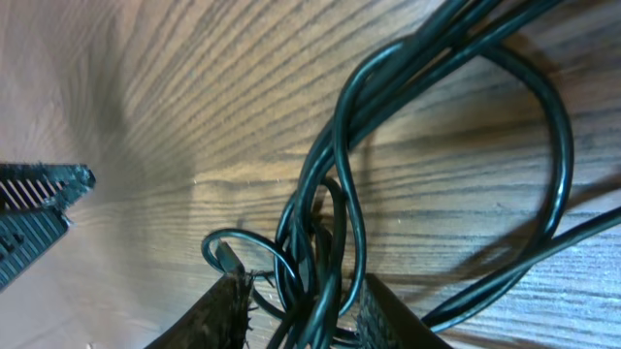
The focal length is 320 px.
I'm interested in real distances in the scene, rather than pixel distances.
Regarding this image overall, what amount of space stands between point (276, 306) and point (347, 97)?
0.525ft

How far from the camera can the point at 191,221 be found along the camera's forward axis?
9.56 inches

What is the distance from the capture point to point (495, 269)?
0.120 metres

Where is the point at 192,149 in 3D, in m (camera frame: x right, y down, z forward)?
(-0.076, -0.015, 0.208)

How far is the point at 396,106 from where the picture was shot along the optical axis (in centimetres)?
11.1

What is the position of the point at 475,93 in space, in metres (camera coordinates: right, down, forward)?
(0.055, -0.026, 0.103)

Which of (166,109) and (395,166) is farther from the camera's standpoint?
(166,109)

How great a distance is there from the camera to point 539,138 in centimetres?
9.7

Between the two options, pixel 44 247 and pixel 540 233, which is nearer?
pixel 540 233

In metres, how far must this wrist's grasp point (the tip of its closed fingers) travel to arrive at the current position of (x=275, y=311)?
0.123

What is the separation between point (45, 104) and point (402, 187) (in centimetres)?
40.1

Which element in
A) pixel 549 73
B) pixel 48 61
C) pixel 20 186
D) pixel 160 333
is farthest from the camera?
pixel 160 333

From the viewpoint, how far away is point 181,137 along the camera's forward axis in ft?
0.692

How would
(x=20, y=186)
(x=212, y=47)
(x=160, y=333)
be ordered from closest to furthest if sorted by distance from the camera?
(x=212, y=47), (x=20, y=186), (x=160, y=333)

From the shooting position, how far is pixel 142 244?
321 mm

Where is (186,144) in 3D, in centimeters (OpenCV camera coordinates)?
(-8.1, -1.9, 21.0)

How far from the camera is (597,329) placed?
0.107m

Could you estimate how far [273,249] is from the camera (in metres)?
0.171

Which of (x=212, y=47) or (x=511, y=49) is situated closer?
(x=511, y=49)

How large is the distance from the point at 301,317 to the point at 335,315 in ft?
0.086

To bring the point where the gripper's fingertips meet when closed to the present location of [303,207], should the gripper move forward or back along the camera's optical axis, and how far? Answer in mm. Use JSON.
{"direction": "forward", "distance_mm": 52}

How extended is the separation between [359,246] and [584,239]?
0.075 meters

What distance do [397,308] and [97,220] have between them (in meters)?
0.414

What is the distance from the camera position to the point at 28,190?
20.2cm

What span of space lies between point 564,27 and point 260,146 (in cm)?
13.0

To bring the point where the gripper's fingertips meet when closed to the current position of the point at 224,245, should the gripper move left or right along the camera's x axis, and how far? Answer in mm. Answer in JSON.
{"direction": "left", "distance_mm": 51}

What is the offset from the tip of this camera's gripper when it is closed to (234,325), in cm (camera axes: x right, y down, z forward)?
(-1.9, 0.5, -1.3)
